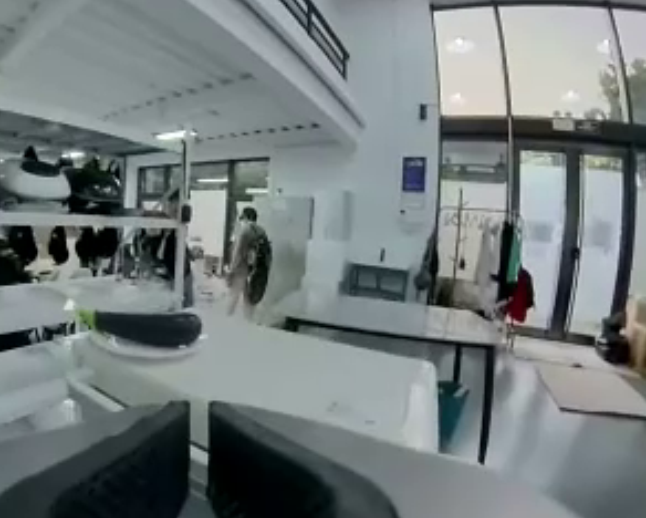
1. Find the real distance, not the image one, between the oven located at (x=335, y=381) and pixel (x=467, y=195). (Unit: m)
4.3 m
2. At what distance from the camera does the oven located at (x=335, y=381) appear? (Unit: m)
0.4 m
3. whats closer to the camera pixel (x=136, y=306) or pixel (x=450, y=189)
pixel (x=136, y=306)
4. Measure the straight-line distance from pixel (x=136, y=306) to pixel (x=102, y=388). (Unit: m)
1.4 m
5. Not the pixel distance, the real one: how far is pixel (x=405, y=390) from pixel (x=450, y=189)? (Unit: m)
4.3 m
6. I'd like to know how much farther pixel (x=259, y=164) is than pixel (x=405, y=390) from where the camera is. (Unit: m)
4.4 m
